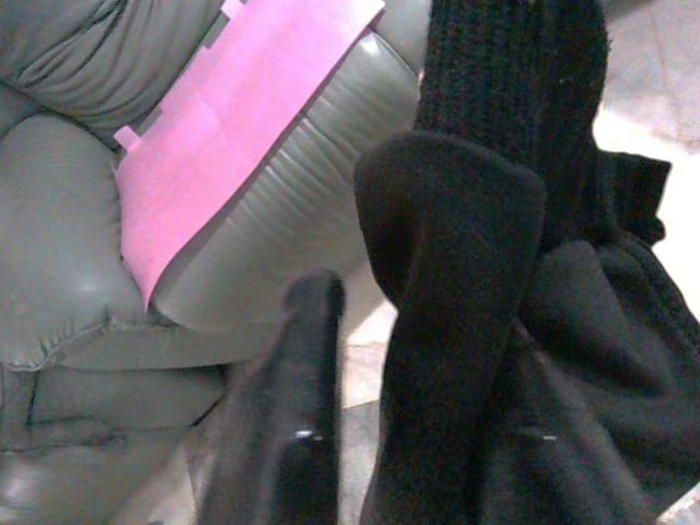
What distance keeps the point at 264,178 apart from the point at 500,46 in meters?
0.600

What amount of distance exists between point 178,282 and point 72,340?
0.175 m

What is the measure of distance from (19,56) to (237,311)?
63.4 centimetres

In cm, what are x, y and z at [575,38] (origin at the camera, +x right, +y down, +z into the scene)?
(3.8, -3.8, 7.5)

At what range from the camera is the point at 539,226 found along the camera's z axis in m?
0.064

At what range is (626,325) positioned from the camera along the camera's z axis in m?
0.100

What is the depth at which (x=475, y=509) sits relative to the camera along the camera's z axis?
62mm

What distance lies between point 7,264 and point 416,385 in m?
0.870

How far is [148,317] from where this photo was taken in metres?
0.712

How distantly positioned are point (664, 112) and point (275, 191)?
2.183ft

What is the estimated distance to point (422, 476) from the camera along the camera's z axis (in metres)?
0.066

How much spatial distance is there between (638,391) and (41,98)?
3.632ft

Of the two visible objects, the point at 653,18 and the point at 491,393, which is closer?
the point at 491,393

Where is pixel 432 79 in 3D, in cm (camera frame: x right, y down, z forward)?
(1.2, -2.7, 6.6)

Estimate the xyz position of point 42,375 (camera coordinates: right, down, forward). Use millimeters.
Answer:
(-510, 187, 724)

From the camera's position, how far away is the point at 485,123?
0.063 metres

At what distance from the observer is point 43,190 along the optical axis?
2.561ft

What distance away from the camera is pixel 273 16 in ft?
2.379

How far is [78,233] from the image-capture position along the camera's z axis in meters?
0.726

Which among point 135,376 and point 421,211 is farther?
point 135,376

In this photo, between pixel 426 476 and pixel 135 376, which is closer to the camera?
pixel 426 476
